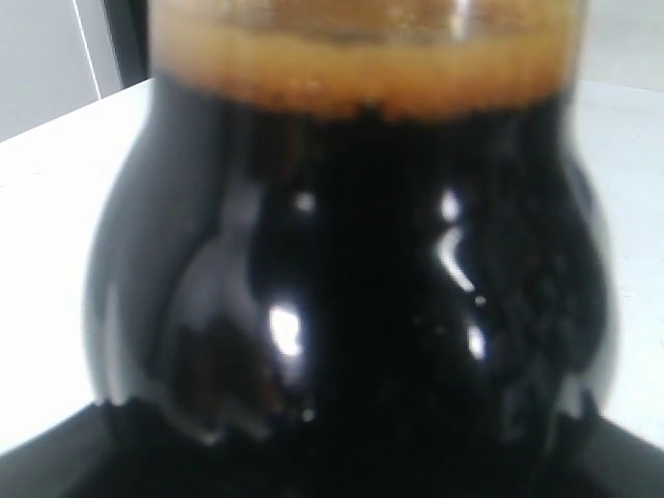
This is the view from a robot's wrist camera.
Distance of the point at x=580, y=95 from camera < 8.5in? no
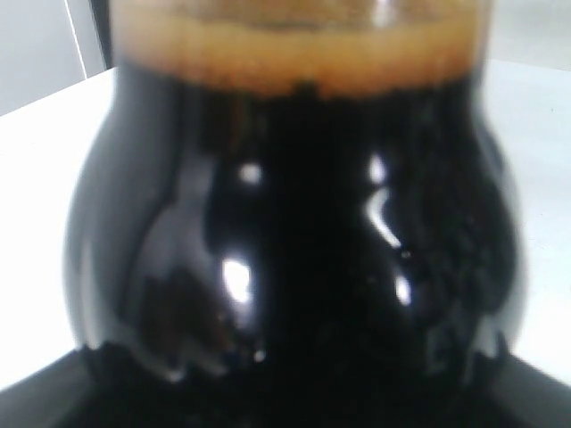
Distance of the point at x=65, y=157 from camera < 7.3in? no
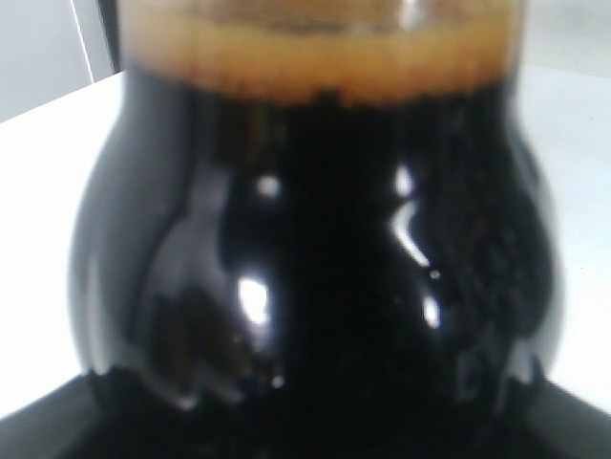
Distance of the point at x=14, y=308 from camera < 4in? no
